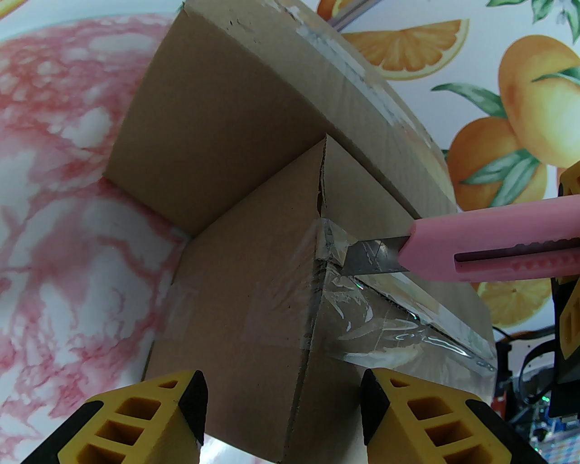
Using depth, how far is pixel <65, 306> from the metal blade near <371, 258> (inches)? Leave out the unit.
7.9
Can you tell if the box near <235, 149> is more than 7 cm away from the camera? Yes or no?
yes
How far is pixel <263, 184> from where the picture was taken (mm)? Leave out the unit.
172
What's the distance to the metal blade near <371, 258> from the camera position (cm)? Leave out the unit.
9.4
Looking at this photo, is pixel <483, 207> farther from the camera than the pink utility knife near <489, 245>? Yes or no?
yes
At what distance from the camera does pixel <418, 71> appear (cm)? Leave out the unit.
57.8
